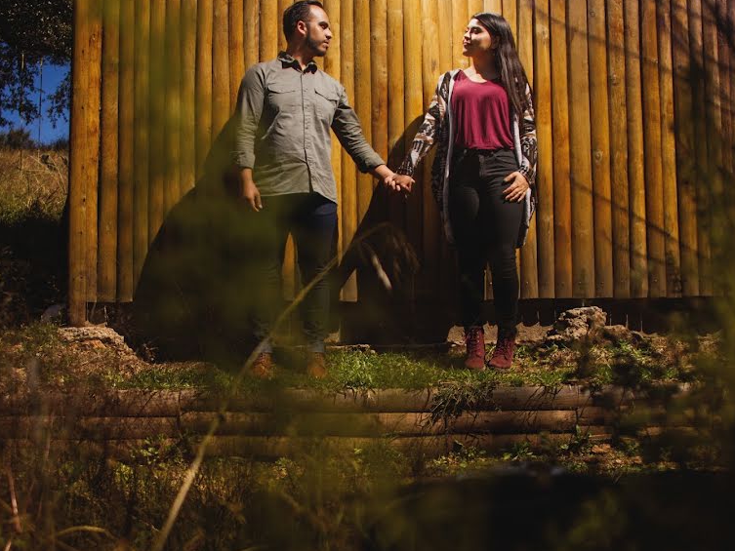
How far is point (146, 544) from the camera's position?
1667 millimetres

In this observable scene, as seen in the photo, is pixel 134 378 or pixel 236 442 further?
pixel 134 378

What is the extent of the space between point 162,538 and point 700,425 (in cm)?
84

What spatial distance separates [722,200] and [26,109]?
1596 centimetres

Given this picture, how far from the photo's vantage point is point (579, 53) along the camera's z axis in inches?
188

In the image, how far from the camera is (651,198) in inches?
188

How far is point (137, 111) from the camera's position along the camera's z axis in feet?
3.51

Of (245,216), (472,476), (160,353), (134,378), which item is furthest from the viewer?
(160,353)

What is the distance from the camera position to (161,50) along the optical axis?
2.77 feet

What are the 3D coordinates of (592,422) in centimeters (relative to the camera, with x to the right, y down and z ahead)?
(103, 67, 311)

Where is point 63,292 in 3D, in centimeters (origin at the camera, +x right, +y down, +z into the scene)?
(-220, 12, 507)

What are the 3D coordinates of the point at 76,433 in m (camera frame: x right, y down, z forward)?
(-0.88, 0.48, 2.13)

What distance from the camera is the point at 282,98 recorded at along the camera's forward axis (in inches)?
156

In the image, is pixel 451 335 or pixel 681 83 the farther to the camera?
pixel 451 335

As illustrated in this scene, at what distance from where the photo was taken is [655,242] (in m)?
4.69

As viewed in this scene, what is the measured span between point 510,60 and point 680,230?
70.2 inches

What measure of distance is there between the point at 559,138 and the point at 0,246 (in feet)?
14.1

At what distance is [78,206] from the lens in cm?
464

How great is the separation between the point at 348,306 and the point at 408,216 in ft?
2.42

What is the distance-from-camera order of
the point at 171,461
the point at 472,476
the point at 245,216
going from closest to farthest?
the point at 245,216 → the point at 472,476 → the point at 171,461

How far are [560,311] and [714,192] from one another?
3853mm

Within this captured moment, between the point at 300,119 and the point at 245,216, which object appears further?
the point at 300,119

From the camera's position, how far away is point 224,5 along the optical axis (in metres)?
4.71
